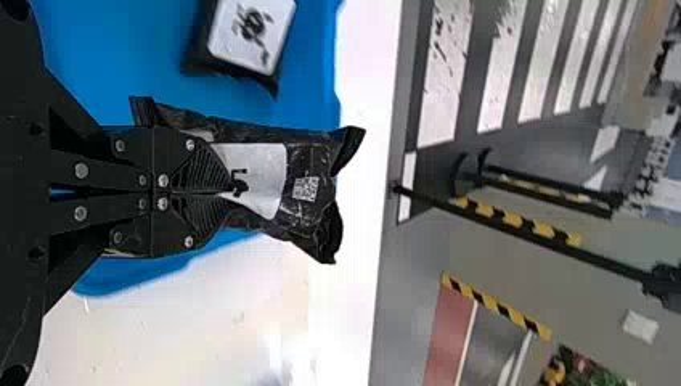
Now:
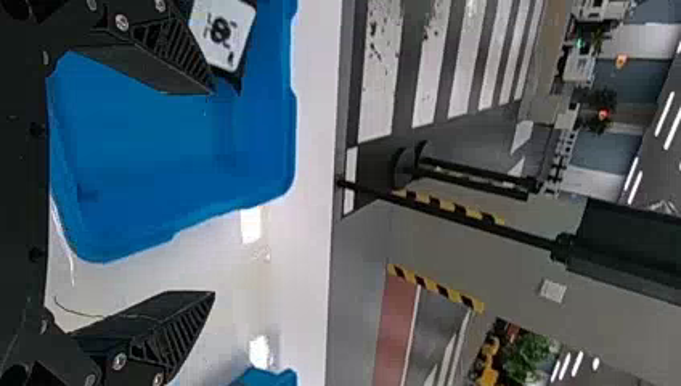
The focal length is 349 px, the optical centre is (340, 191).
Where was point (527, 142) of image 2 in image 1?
[611, 150]
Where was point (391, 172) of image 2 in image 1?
[451, 179]
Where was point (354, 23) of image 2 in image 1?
[418, 22]
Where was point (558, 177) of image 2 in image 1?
[646, 190]
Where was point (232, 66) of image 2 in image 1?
[266, 68]
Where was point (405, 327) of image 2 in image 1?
[458, 343]
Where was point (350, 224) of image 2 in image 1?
[405, 231]
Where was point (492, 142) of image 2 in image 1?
[568, 149]
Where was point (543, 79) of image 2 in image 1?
[634, 80]
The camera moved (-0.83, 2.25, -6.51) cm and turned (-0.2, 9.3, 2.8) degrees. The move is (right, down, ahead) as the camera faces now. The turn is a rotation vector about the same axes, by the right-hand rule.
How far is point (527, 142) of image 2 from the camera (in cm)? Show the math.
In image 1: (611, 150)
Lens distortion: small
Corrected for the turn = (611, 150) rotated by (0.2, -9.3, -2.8) degrees = (528, 142)
Disparity in x = 528 - 527 = 1 px, too small to triangulate
Depth by eye ≈ 755.6 cm
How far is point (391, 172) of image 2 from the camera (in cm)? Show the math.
In image 1: (451, 179)
Lens distortion: small
Corrected for the turn = (451, 179) rotated by (0.2, -9.3, -2.8) degrees = (391, 174)
Disparity in y = 174 - 172 = 2 px, too small to triangulate
Depth by eye ≈ 255.8 cm
